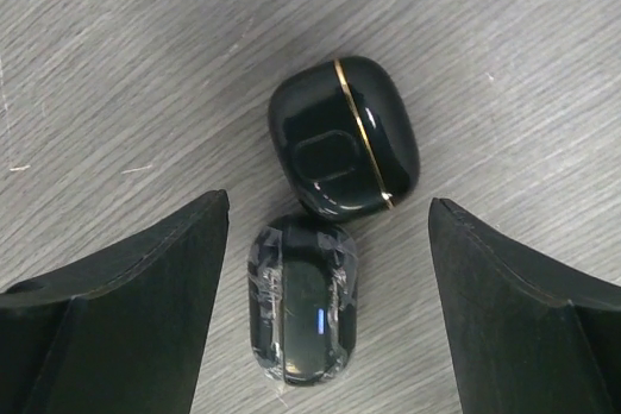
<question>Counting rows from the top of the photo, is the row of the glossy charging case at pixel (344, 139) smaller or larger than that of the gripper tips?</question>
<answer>smaller</answer>
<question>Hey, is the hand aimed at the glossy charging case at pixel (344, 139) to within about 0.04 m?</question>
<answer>yes</answer>
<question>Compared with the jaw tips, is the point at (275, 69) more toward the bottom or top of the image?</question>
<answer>top</answer>
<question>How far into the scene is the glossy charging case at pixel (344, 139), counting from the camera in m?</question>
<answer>0.144</answer>
